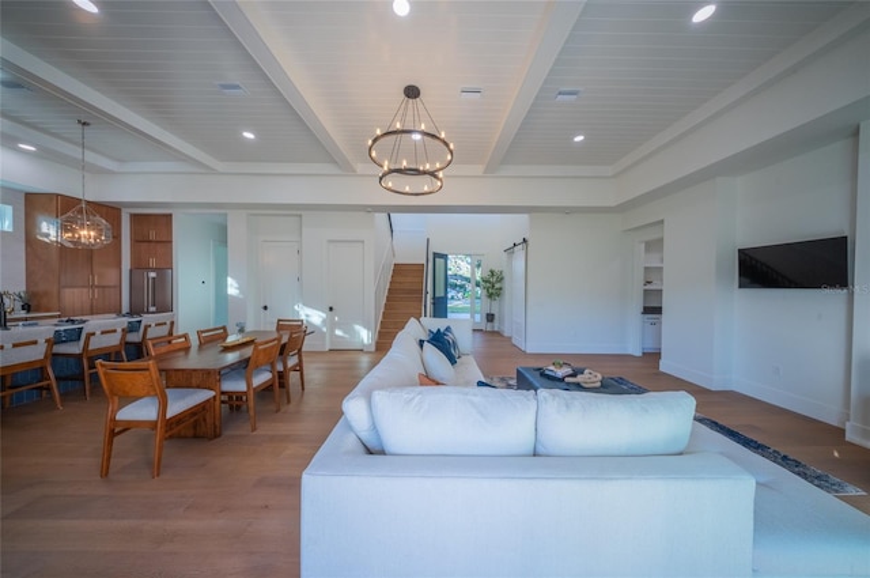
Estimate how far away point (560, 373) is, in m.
3.174
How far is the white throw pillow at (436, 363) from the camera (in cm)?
266.8
